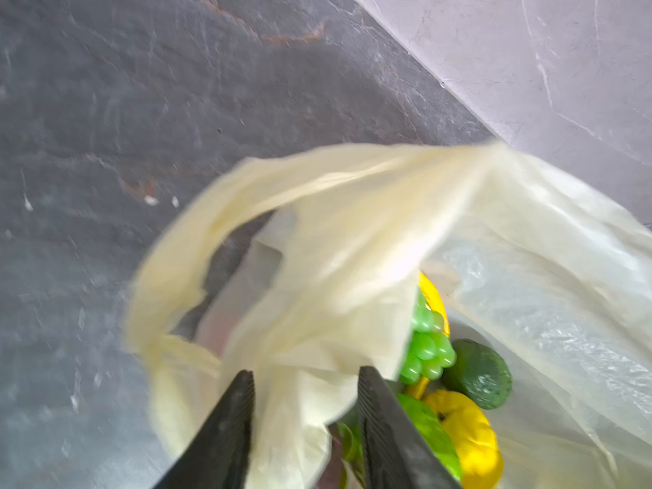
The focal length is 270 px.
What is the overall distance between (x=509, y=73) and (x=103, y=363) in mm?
502

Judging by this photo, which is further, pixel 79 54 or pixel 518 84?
pixel 518 84

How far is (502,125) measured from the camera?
0.436m

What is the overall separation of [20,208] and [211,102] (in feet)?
0.424

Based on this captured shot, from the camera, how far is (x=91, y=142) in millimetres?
154

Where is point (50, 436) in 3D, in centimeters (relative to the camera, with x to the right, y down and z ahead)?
(-14.4, 9.4, 13.6)

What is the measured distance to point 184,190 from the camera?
0.181 meters

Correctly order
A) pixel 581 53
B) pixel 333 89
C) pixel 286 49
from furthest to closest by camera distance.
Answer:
pixel 581 53 → pixel 333 89 → pixel 286 49

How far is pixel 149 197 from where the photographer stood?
169mm

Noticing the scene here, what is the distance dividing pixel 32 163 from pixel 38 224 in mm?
33

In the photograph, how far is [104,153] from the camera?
6.20 inches

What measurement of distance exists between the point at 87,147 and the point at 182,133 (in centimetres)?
5.6

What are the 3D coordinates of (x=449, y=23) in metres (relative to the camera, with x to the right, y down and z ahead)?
(0.143, -0.241, 0.321)

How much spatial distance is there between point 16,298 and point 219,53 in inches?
7.73

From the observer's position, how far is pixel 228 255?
0.634 feet

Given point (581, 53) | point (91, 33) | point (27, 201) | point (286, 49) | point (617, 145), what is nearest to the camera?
point (27, 201)

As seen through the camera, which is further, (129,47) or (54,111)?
(129,47)

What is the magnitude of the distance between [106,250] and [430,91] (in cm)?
37.1

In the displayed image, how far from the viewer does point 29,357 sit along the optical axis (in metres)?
0.133

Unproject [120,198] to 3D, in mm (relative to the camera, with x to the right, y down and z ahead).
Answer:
(-128, -27, 160)

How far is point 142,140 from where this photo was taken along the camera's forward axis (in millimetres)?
169

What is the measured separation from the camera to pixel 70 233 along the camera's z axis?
0.478 feet

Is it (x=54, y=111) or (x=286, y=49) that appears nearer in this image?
(x=54, y=111)
